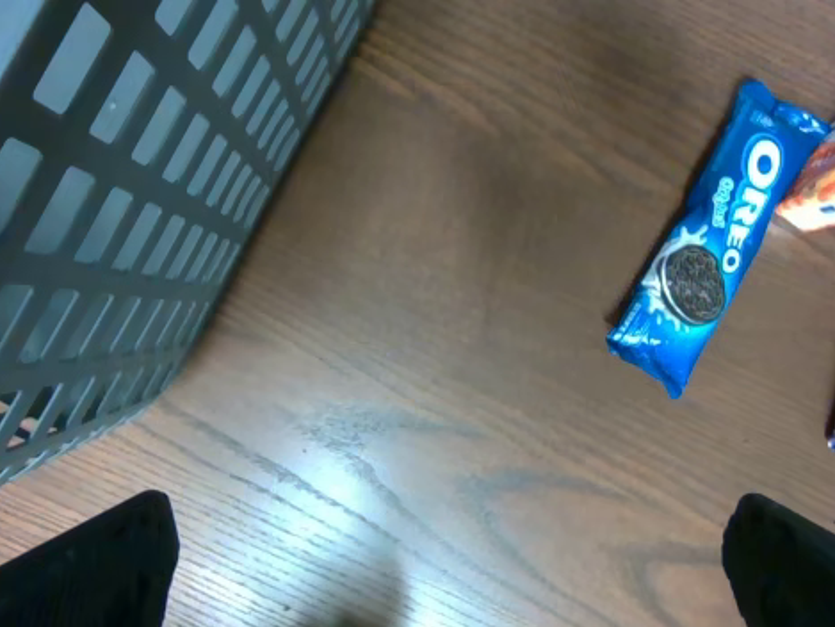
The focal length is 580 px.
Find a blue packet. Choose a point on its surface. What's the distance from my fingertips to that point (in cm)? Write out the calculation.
Where the fingertips would meet: at (441, 526), depth: about 9.5 cm
Blue packet: at (773, 134), depth: about 35.1 cm
Forward = object depth - fingertip depth = 35.1 - 9.5 = 25.6 cm
Right of the fingertips: about 20.0 cm
Down from the fingertips: about -14.8 cm
Total distance = sqrt(forward^2 + right^2 + down^2) = sqrt(25.6^2 + 20.0^2 + (-14.8)^2) = 35.7 cm
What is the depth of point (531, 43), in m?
0.378
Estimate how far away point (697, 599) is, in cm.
36.4
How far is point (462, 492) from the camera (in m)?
0.366
